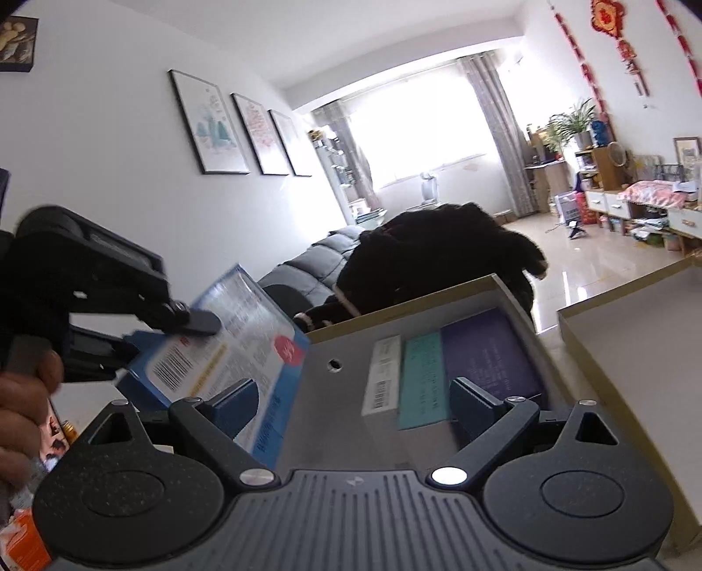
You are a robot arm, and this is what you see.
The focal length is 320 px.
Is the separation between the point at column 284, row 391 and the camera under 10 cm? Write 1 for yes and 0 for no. 0
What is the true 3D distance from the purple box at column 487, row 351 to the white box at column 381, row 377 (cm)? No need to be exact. Around 10 cm
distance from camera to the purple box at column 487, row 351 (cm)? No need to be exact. Around 25 cm
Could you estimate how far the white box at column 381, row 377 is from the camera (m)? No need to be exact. Around 0.29 m
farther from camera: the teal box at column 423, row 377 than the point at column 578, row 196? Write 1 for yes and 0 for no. 0
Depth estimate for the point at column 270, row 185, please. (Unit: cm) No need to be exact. Around 215 cm
